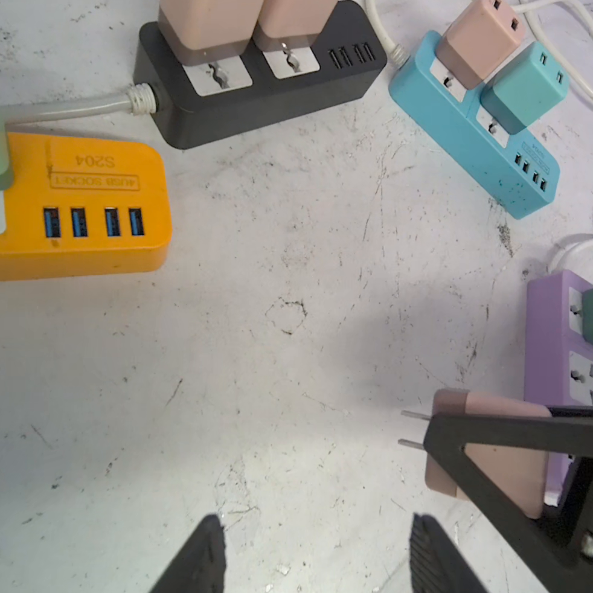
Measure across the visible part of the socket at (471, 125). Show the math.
Real span ≈ 15.5 cm
Edge pixels: (409, 59), (545, 204)
Span in the image = √((545 - 409)² + (204 - 59)²) = 199 px
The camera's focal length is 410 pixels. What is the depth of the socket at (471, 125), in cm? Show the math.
Depth = focal length · real span / span in the image = 410 · 15.5 / 199 = 31.9 cm
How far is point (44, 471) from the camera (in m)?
0.170
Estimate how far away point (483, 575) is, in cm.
25.9
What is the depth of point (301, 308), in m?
0.242
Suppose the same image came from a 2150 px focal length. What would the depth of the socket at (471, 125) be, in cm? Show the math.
Depth = focal length · real span / span in the image = 2150 · 15.5 / 199 = 167.5 cm
